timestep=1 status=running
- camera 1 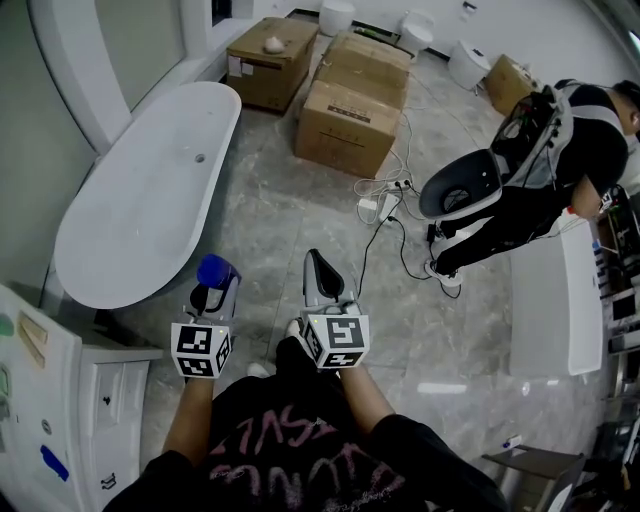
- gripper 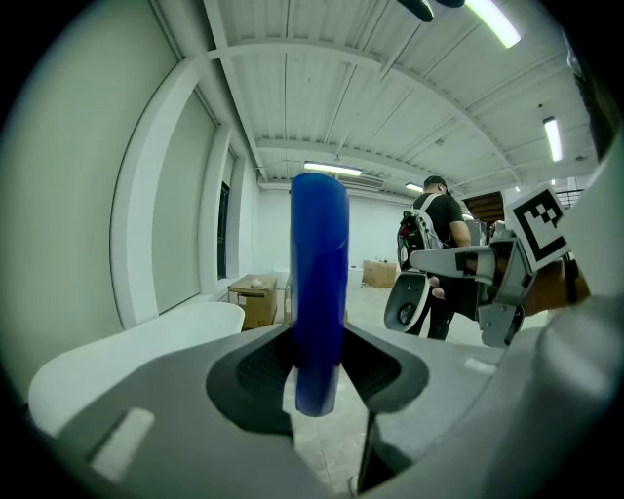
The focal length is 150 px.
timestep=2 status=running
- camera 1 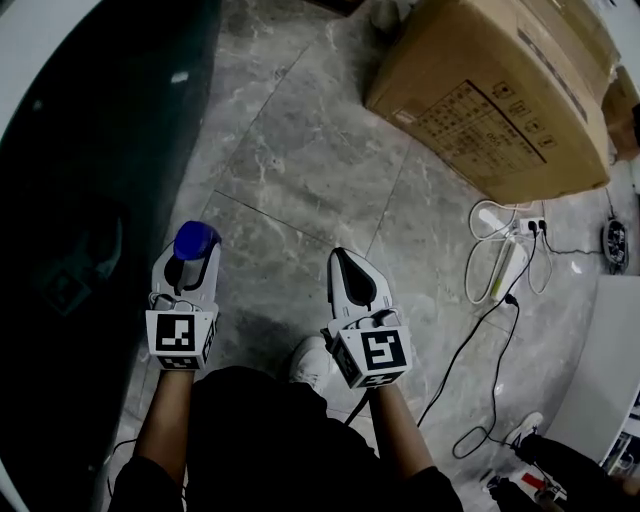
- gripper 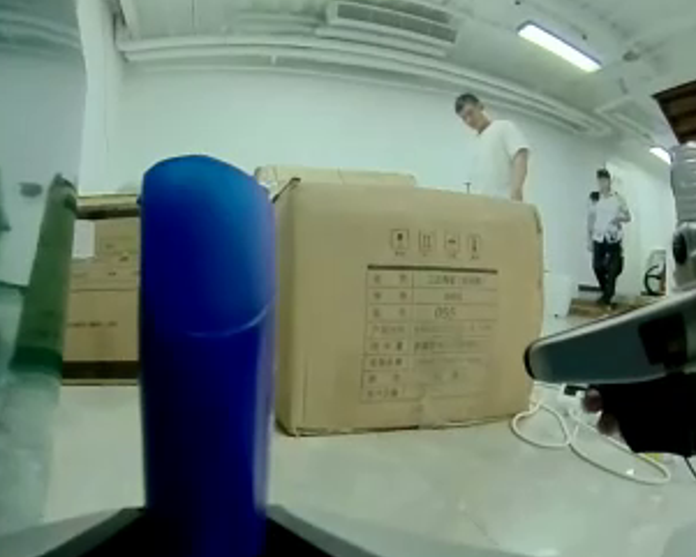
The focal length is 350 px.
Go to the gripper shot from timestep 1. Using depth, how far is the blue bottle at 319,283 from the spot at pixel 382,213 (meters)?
The vector from the blue bottle at 319,283 to the spot at pixel 382,213 has a length of 4.71 m.
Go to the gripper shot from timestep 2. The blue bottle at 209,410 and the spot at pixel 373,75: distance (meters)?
Measured in 3D, the distance from the blue bottle at 209,410 to the spot at pixel 373,75 is 4.27 m.
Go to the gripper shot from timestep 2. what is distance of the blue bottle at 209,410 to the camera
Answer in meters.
The distance from the camera to the blue bottle at 209,410 is 0.06 m.
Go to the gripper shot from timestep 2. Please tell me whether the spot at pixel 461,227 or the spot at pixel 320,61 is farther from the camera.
Depth comparison of the spot at pixel 461,227 and the spot at pixel 320,61: the farther is the spot at pixel 320,61.
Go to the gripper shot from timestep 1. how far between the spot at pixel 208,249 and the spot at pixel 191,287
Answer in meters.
Between the spot at pixel 208,249 and the spot at pixel 191,287, the distance is 0.43 m.
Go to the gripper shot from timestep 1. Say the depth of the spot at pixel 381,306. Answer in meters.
From the lens, the spot at pixel 381,306 is about 2.28 m away.
